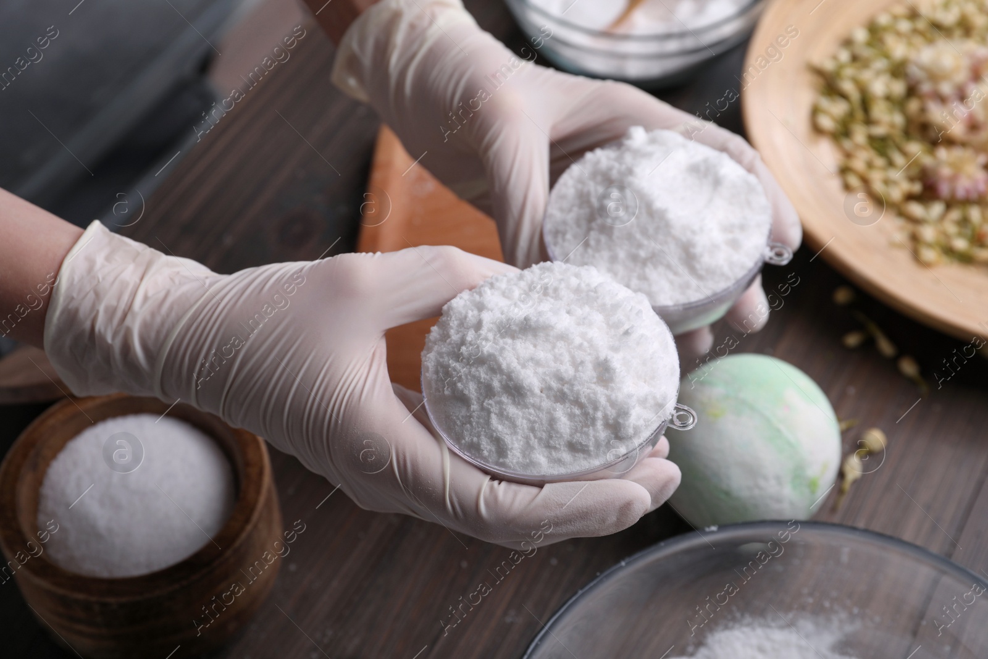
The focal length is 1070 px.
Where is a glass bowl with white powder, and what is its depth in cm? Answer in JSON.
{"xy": [551, 375], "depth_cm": 28.2}
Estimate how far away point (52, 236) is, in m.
0.33
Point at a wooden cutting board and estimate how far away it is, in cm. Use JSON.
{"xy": [416, 224], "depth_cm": 44.4}
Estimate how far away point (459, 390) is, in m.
0.29
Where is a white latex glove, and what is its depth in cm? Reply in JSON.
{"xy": [316, 375], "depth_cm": 31.3}
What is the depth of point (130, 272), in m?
0.33
